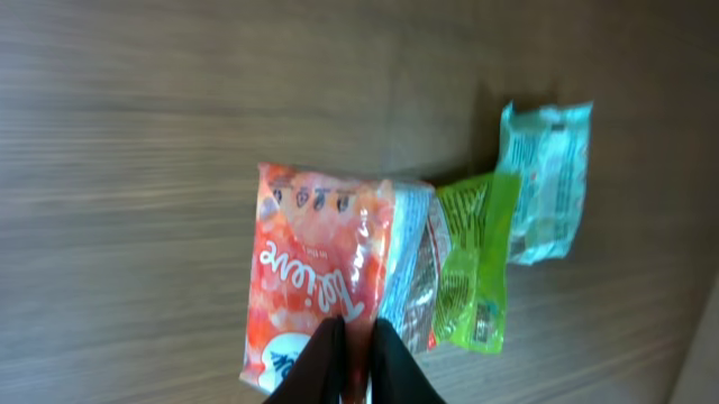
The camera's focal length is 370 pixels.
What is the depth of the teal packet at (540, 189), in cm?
29.6
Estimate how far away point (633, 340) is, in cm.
44.6
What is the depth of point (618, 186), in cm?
35.0
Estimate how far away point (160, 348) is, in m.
0.226
